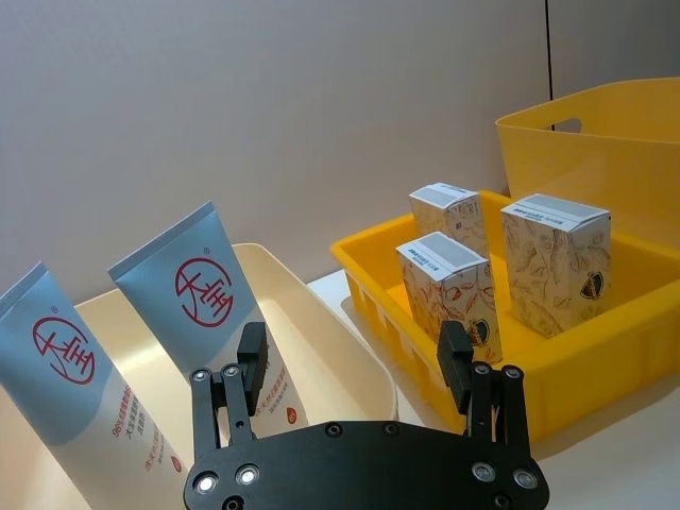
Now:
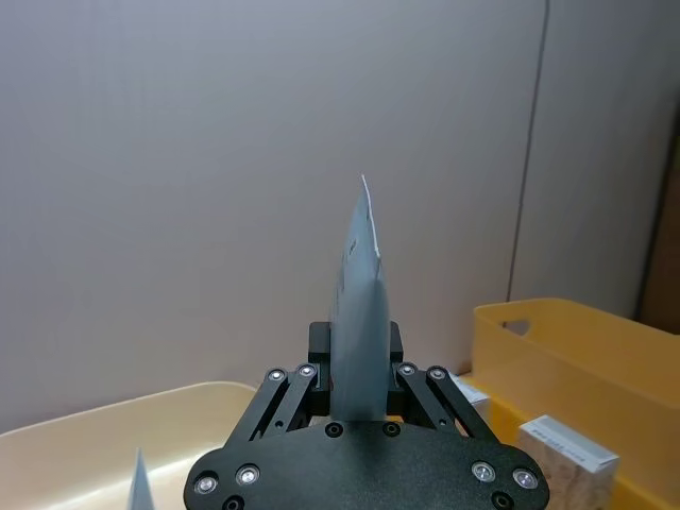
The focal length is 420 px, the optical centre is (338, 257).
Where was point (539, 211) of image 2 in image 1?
out of view
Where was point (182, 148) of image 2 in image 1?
[101, 21]
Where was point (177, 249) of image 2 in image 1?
[140, 126]
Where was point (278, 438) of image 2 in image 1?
on the gripper
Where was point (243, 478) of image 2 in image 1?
on the gripper
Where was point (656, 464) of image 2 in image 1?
out of view
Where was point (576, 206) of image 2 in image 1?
out of view
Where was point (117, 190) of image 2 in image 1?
[60, 82]
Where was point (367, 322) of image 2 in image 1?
moved
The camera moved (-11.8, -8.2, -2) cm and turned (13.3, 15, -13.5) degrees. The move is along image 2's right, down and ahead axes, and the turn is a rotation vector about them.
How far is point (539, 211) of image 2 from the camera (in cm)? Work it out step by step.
In image 1: out of view, so can't triangulate
Estimated depth ≈ 66.1 cm
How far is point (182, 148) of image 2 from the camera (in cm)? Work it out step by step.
In image 1: (101, 21)
Lens distortion: small
Without the rotation = (101, 21) rotated by (-13.3, -15, 13.5) degrees = (31, 45)
Parallax in x = 31 - 182 = -151 px
Pixels from centre = 31 - 338 = -307 px
Depth = (focal length * move right - pixels from centre * move ahead) / parallax = (420 * (-11.8) - (-307) * (-2)) / (-151) = (-4956 - 614) / (-151) = -5570 / (-151) = 36.9 cm
